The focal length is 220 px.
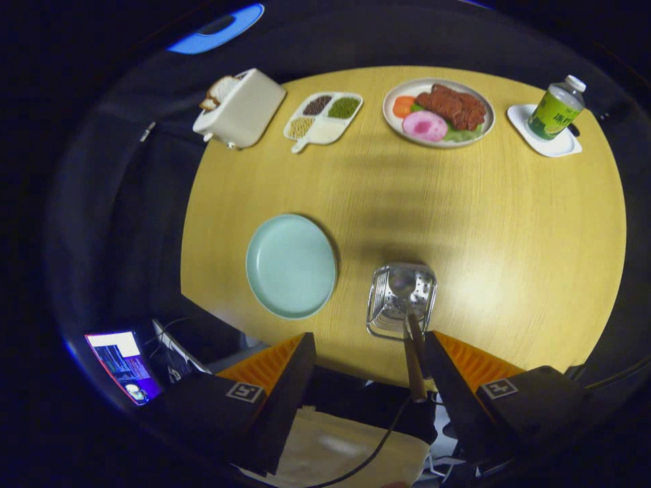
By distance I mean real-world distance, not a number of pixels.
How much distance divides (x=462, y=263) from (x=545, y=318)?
0.694 feet

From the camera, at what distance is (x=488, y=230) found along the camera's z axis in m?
0.27

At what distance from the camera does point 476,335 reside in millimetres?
279

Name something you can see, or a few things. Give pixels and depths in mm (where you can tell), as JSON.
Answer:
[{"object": "cable", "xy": [384, 439]}, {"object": "wire cutlery holder", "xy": [397, 299]}, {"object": "bottle", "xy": [557, 107]}, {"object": "pale green plate", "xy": [291, 266], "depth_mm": 421}, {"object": "brown wooden handle", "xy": [414, 369]}, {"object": "lit screen", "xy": [125, 367]}]

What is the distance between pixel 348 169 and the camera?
1.235 ft

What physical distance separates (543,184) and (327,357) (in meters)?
0.56

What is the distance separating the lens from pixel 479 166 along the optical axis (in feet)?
0.89

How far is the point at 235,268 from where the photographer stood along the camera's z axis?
20.13 inches

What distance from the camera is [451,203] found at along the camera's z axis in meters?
0.30

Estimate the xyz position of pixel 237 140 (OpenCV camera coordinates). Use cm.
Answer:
(-22.5, -28.1, 45.2)

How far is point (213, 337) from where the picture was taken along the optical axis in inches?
50.77

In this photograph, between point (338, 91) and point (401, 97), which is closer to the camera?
point (401, 97)

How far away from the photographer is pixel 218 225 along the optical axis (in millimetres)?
541

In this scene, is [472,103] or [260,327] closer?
[472,103]

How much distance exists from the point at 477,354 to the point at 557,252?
1.053 feet

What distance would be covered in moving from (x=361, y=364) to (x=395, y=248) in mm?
272

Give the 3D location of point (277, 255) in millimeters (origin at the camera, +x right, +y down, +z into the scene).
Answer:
(-95, 24, 431)

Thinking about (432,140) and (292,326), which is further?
(292,326)
